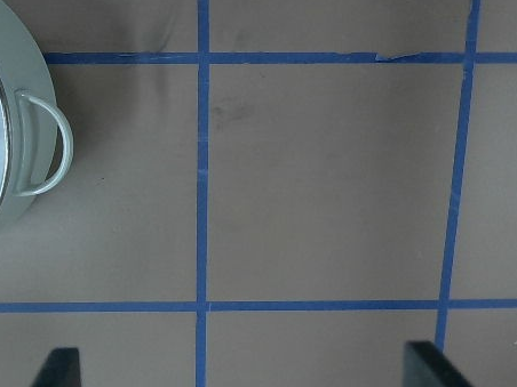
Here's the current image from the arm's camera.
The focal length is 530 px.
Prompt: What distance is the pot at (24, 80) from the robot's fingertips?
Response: ~28.0 cm.

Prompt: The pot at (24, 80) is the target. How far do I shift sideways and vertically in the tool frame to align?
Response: Left by 13.6 cm; up by 9.5 cm.

